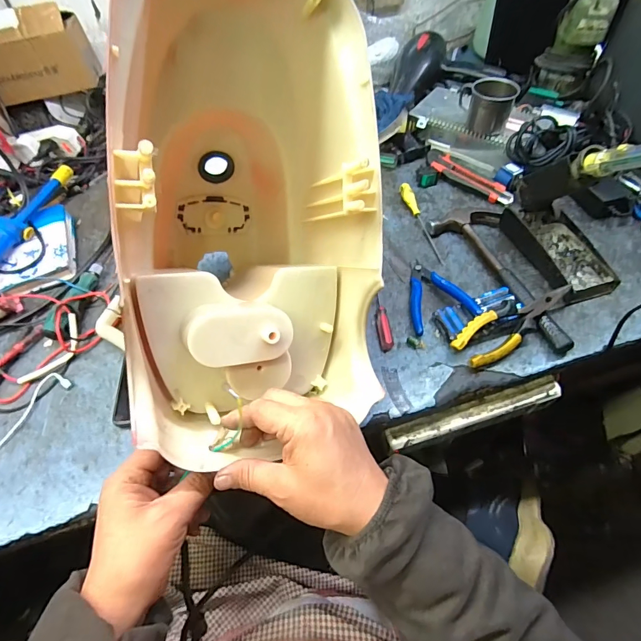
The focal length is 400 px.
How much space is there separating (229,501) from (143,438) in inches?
8.59

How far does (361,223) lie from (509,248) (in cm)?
29.6

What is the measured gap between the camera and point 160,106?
1.201ft

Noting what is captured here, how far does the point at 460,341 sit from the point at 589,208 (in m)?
0.354

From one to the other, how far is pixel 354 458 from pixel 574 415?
3.615ft

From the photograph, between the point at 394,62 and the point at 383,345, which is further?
the point at 394,62

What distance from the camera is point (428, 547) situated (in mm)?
290

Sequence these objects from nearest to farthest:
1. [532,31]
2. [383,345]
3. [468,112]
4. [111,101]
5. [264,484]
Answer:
[111,101]
[264,484]
[383,345]
[468,112]
[532,31]

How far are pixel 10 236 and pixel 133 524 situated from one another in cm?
47.1

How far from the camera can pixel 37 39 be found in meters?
0.650

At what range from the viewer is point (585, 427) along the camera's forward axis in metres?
1.150

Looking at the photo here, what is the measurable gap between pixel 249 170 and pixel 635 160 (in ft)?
1.339

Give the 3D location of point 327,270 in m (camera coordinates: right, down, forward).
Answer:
(0.007, -0.052, 0.424)

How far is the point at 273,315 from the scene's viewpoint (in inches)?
14.09

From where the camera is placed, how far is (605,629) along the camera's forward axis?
0.956 metres

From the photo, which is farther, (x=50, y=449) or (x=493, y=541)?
(x=493, y=541)

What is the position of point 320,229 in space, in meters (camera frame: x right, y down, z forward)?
(0.000, -0.102, 0.453)

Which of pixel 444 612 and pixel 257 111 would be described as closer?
pixel 444 612

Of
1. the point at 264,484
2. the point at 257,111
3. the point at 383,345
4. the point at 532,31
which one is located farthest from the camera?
the point at 532,31

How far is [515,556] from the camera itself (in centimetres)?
50.1

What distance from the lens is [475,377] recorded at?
454mm

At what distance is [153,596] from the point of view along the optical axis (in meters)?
0.304

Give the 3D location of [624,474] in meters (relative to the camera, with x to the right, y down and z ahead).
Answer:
(0.850, 0.431, 1.130)
